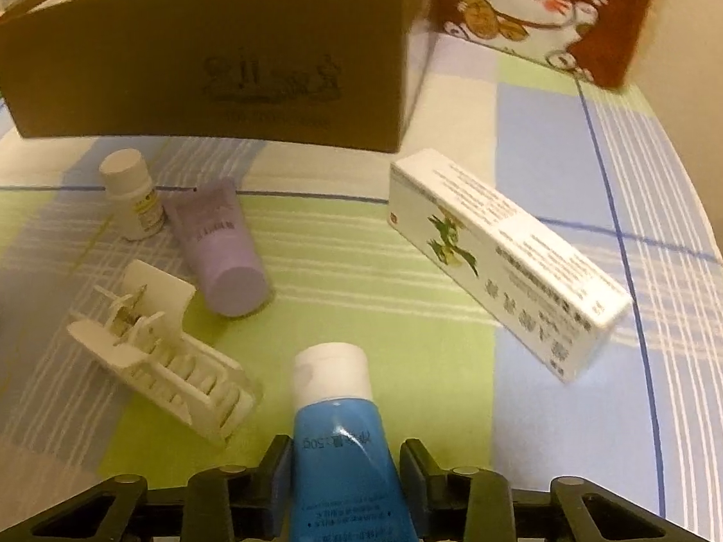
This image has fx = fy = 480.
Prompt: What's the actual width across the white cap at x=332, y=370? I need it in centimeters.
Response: Close to 2.3 centimeters.

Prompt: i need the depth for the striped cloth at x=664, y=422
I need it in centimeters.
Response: It's 17.5 centimeters away.

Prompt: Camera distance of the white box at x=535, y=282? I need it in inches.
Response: It's about 7.0 inches away.

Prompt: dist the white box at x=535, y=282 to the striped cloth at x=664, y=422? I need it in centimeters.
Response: It's about 8.7 centimeters.

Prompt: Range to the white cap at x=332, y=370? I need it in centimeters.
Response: I'd estimate 14.1 centimeters.

